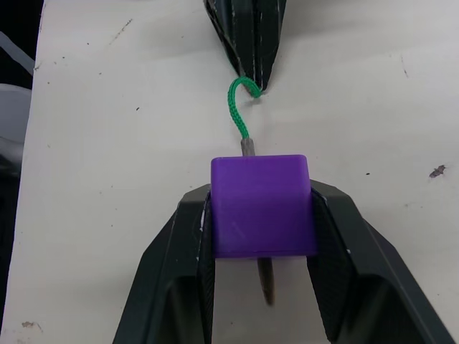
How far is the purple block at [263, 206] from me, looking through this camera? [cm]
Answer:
about 7.9 cm
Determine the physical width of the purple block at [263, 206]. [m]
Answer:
about 0.029 m
